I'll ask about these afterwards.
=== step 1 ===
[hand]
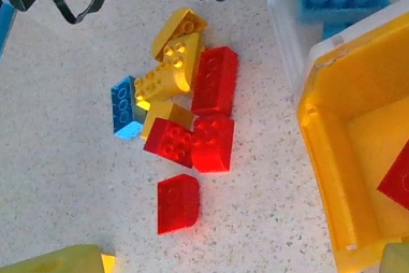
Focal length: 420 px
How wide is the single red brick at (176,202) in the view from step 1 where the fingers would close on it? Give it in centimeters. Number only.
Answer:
3.8
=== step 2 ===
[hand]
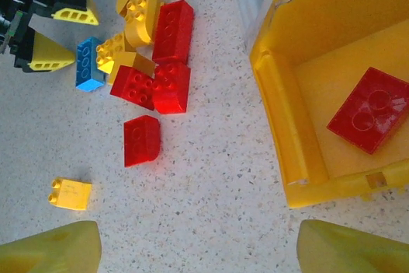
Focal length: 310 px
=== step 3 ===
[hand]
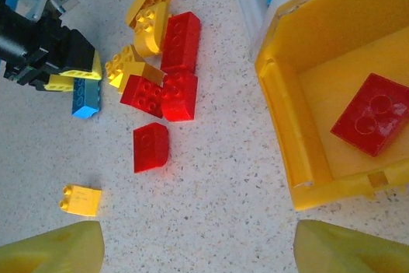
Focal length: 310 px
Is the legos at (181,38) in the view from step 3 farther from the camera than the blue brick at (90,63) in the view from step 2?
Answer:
no
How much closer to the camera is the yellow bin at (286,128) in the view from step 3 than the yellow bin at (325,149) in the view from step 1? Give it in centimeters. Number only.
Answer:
5.9
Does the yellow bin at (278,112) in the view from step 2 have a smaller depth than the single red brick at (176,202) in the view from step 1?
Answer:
yes
